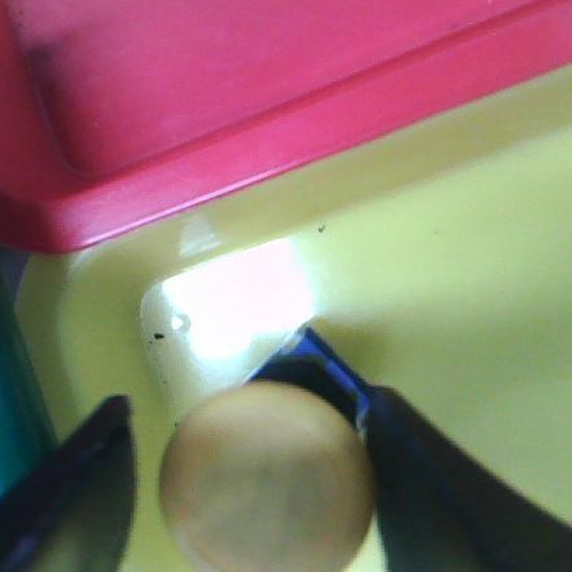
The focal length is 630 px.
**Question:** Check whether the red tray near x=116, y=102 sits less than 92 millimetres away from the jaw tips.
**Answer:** No

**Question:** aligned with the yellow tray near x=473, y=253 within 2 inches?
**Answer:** No

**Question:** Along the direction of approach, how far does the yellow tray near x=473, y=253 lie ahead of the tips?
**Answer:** 2.8 inches

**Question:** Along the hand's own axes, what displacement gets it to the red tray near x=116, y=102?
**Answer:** Left: 1.7 inches, up: 2.0 inches, forward: 4.1 inches

